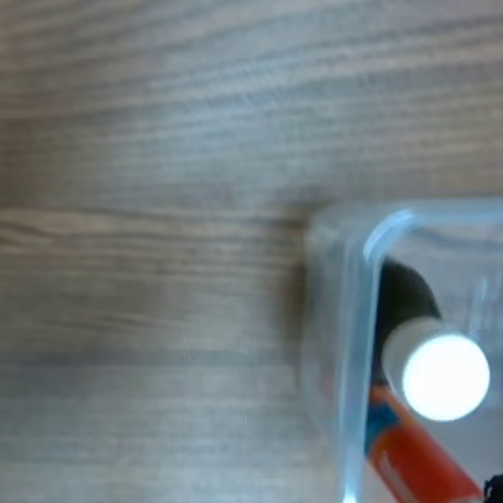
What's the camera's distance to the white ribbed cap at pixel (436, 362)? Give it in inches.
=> About 7.8 inches
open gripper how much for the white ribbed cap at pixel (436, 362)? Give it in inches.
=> About 1.4 inches
